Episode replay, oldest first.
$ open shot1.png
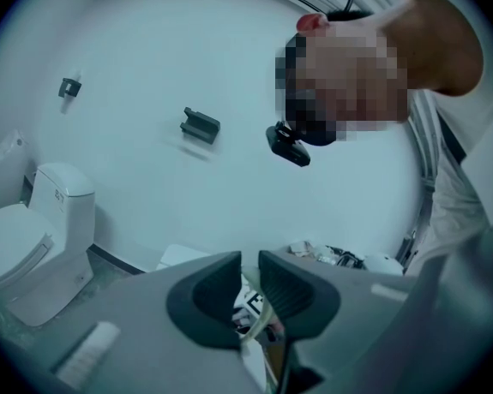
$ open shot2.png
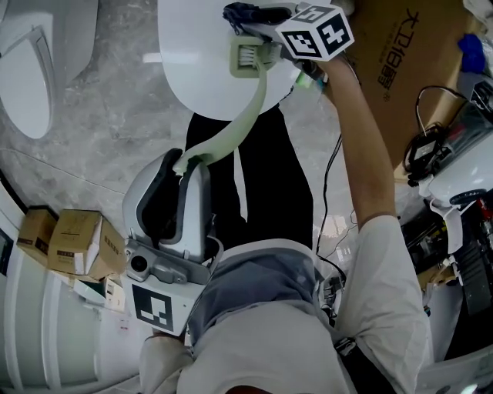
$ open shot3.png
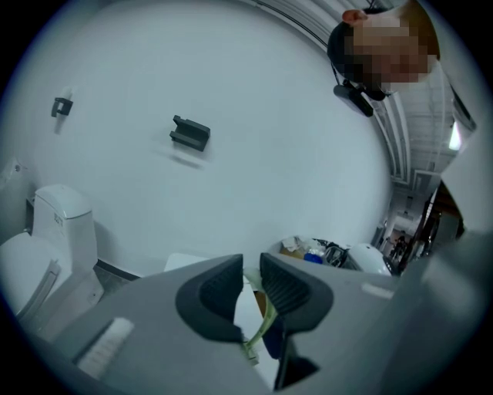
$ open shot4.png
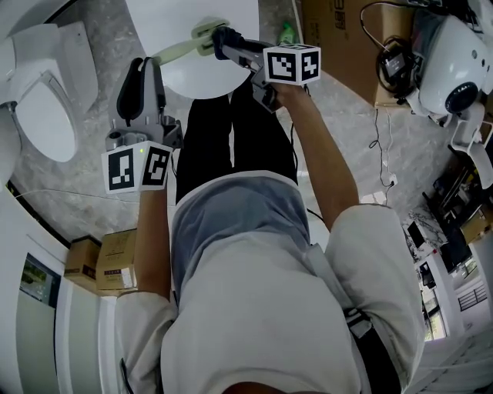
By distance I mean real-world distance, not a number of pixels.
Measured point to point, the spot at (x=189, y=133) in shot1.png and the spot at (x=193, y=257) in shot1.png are 59.9 centimetres apart.
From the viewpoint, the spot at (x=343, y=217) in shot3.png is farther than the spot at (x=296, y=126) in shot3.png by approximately 36.5 centimetres.
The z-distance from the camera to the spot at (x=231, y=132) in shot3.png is 55.5 centimetres.
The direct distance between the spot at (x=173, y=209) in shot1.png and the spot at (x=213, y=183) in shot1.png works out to 25.9 centimetres.
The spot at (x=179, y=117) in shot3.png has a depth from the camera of 39.6 centimetres.
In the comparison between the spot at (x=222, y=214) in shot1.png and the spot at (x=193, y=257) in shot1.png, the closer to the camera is the spot at (x=193, y=257) in shot1.png.
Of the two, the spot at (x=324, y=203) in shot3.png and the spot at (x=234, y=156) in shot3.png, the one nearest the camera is the spot at (x=234, y=156) in shot3.png.
